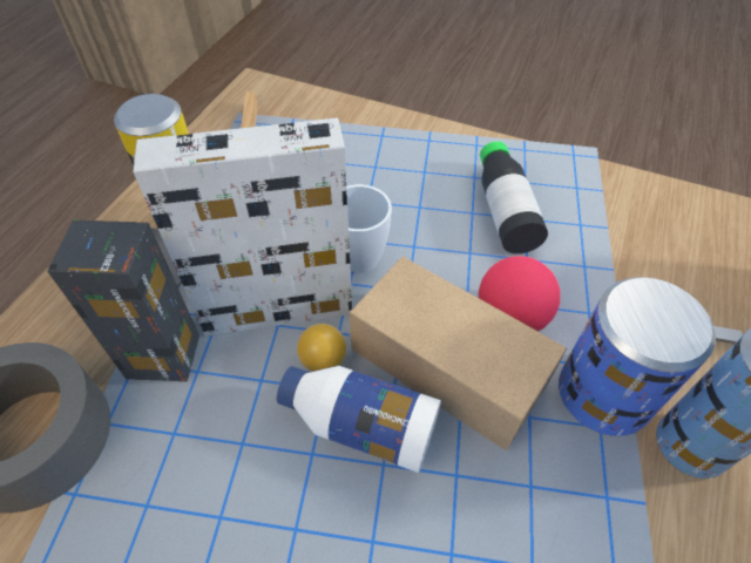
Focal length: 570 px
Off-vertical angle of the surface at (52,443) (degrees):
89°
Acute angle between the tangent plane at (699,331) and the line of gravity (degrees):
90°
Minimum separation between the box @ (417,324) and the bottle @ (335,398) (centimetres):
0.9cm
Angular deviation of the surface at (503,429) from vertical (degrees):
0°
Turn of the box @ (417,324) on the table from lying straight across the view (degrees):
37°
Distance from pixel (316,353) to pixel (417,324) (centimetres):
8.1cm
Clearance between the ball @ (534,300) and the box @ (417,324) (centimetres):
0.5cm
